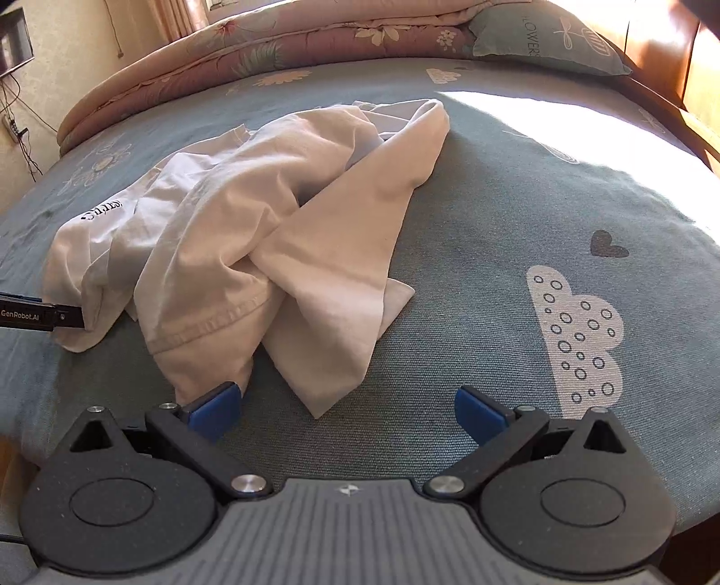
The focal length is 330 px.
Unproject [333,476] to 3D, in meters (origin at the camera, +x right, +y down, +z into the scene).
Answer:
(-0.007, 0.084, 0.151)

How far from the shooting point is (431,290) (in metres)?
0.212

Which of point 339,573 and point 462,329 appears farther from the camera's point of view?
point 462,329

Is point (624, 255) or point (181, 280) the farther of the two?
point (624, 255)

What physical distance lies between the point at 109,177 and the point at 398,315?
604 millimetres

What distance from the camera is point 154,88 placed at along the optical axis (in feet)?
2.641

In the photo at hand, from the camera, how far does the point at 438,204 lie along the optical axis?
26.5cm

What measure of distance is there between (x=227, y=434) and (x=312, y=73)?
2.650 ft

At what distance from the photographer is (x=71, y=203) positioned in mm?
456

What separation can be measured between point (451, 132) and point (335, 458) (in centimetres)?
37.1

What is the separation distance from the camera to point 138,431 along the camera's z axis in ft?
0.253

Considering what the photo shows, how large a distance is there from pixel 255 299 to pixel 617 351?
0.224 metres

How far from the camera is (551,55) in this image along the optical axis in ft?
1.659

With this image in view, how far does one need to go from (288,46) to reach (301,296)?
0.925 m

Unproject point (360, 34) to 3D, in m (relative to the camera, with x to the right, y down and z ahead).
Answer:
(0.034, -0.745, 0.687)

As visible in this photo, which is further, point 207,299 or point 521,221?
point 521,221

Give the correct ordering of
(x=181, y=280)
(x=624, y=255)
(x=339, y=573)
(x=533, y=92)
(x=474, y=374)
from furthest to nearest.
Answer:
(x=533, y=92) → (x=624, y=255) → (x=474, y=374) → (x=181, y=280) → (x=339, y=573)

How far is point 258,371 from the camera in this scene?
7.61 inches

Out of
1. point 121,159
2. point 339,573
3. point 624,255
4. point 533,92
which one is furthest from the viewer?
point 121,159

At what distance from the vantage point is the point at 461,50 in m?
0.650

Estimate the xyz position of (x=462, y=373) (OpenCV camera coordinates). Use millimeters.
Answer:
(63, 36, 173)

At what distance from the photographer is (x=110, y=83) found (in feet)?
2.631

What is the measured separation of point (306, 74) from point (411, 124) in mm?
579
